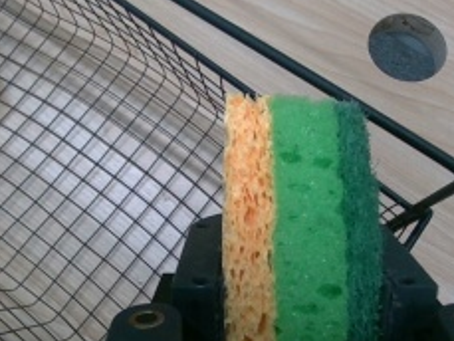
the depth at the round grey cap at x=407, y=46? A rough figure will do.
27 centimeters
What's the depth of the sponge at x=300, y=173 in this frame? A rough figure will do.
8 centimeters
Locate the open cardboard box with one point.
No open cardboard box in view, so I can't say.
